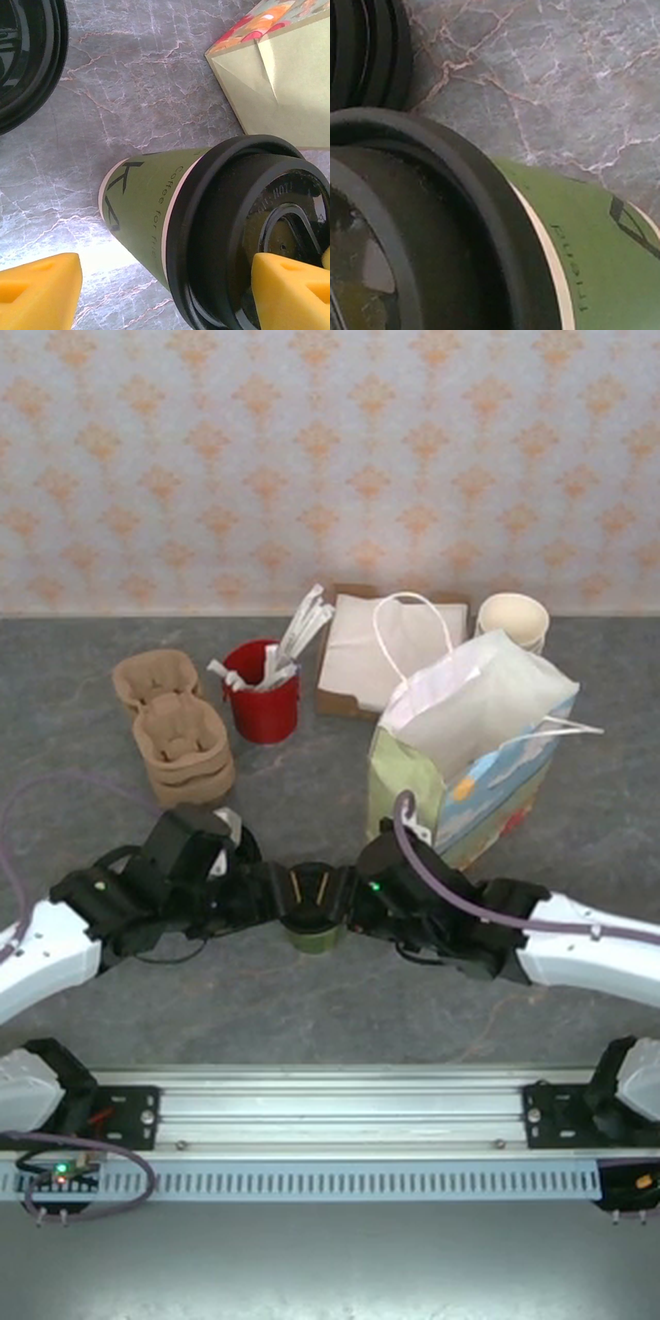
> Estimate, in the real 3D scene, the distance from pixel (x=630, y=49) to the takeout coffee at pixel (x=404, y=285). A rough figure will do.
140 mm
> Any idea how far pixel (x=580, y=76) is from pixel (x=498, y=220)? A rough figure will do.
126 mm
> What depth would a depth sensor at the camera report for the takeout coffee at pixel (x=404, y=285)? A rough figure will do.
93 mm
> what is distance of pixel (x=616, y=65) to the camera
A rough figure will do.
209 mm
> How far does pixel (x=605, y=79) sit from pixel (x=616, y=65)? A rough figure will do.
6 mm
